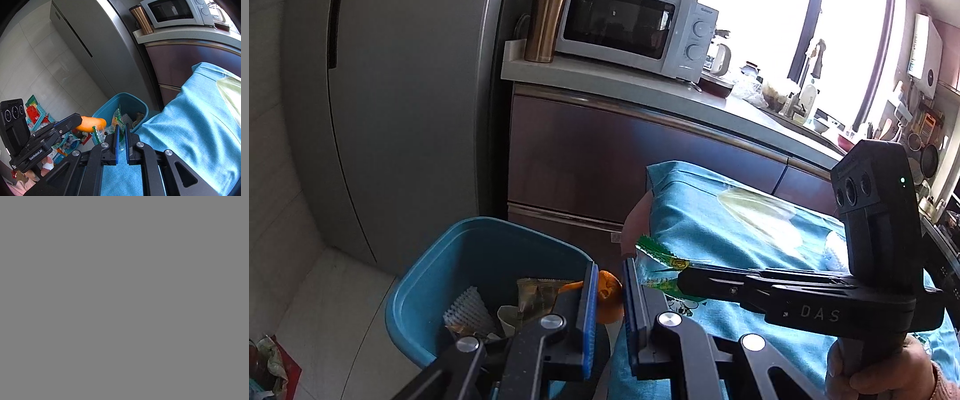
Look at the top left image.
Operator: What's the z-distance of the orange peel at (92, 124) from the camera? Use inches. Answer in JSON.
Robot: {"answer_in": 5.9}
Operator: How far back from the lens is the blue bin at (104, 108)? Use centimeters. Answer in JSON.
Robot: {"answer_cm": 37.1}
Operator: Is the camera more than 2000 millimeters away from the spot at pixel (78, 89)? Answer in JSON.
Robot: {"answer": false}
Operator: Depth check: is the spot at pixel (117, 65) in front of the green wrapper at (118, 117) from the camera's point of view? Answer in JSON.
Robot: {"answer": false}
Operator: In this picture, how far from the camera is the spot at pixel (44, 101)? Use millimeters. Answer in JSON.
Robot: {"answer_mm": 941}
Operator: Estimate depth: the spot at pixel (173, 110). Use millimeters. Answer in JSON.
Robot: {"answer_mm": 150}
